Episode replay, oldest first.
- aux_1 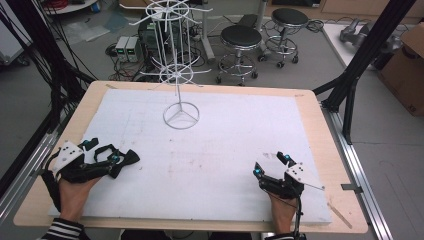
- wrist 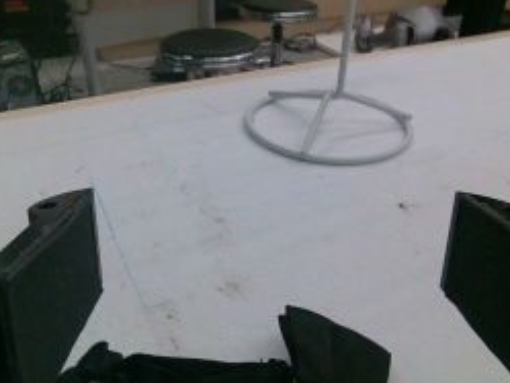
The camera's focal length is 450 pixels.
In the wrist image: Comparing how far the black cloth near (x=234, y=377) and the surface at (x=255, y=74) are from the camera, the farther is the surface at (x=255, y=74).
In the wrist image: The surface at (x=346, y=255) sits 0.244 metres from the camera.
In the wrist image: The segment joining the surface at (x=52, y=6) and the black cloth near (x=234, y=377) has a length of 2.691 metres.
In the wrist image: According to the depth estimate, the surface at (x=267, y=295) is 0.217 metres from the camera.
